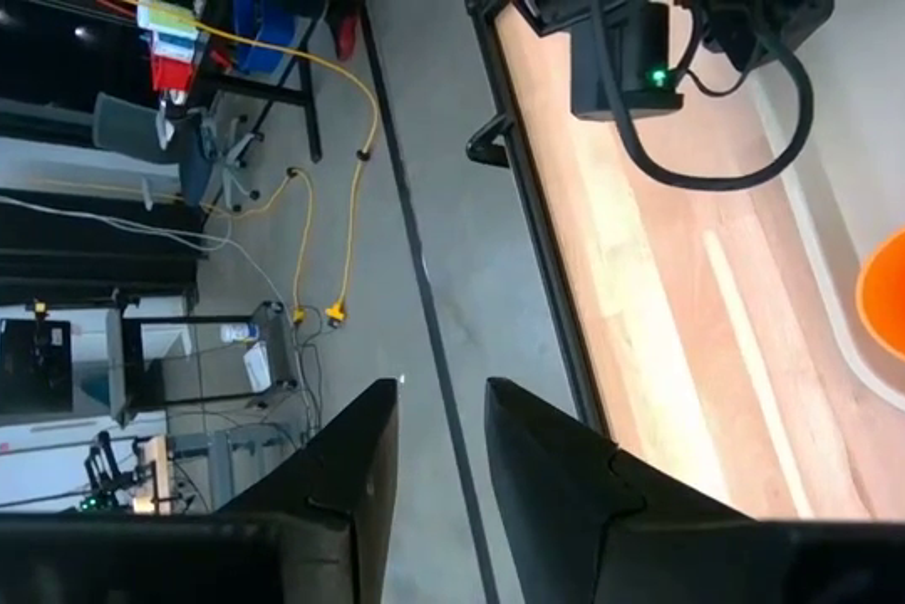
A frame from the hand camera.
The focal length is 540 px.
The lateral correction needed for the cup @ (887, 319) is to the right.
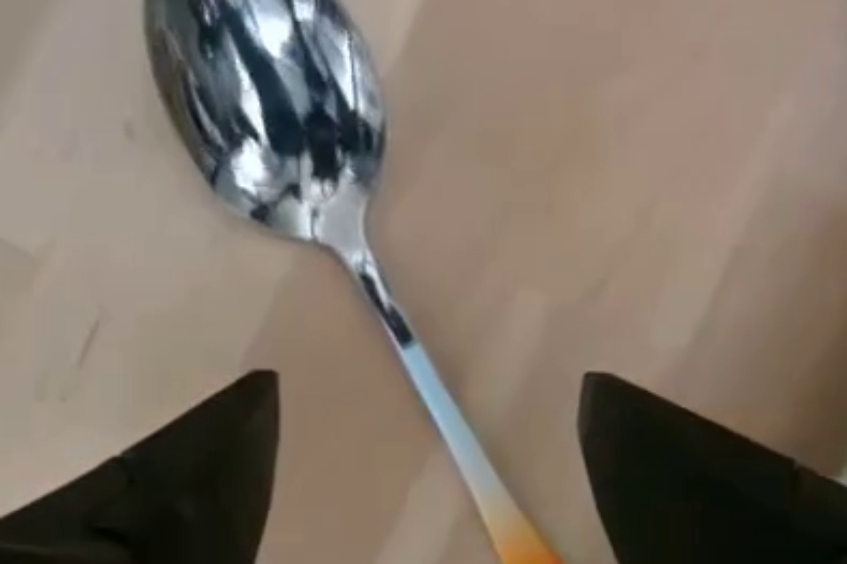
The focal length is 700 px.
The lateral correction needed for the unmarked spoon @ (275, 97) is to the left.
